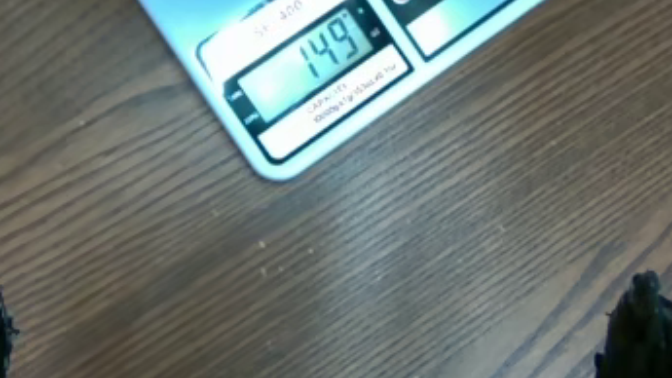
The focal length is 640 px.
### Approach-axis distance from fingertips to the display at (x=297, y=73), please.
6.1 in.

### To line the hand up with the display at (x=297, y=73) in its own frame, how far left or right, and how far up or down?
Left: 0.3 in, down: 1.1 in.

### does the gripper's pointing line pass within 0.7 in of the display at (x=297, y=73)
No.

